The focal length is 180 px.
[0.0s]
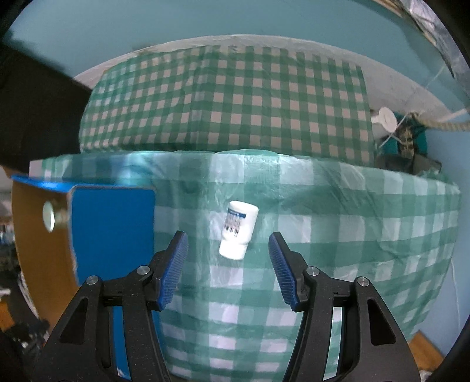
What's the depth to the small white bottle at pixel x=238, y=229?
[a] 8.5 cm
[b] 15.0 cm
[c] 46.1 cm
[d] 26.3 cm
b
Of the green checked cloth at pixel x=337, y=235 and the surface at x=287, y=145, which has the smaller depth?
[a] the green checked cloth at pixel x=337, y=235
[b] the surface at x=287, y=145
a
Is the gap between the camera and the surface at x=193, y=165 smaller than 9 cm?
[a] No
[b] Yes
a
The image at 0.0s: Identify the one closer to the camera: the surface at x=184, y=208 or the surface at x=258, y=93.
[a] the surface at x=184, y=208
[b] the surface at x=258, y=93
a
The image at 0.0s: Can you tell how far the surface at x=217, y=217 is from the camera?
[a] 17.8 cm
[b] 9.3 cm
a
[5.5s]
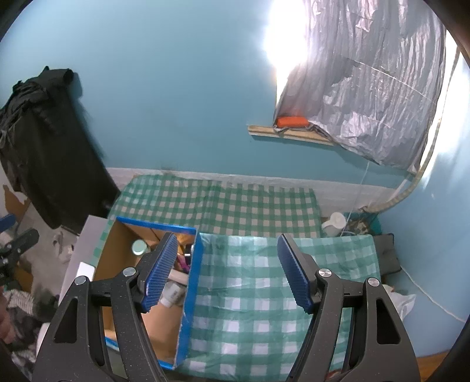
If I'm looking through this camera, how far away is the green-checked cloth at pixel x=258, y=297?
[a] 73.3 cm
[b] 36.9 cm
b
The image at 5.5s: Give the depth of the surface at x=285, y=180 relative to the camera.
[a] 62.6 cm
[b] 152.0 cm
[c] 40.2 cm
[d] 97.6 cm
d
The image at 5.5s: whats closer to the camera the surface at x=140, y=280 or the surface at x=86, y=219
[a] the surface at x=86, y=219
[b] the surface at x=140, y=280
b
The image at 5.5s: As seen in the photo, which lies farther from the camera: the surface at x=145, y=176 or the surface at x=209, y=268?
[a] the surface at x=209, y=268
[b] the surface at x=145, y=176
b
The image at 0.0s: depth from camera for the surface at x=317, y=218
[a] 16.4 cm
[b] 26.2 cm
a
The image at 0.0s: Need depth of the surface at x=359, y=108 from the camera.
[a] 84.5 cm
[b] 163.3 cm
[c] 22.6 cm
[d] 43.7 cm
d
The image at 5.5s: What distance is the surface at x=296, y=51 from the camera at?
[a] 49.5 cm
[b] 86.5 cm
a
